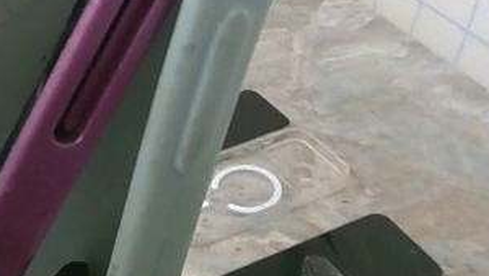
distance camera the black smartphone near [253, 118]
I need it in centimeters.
57.8
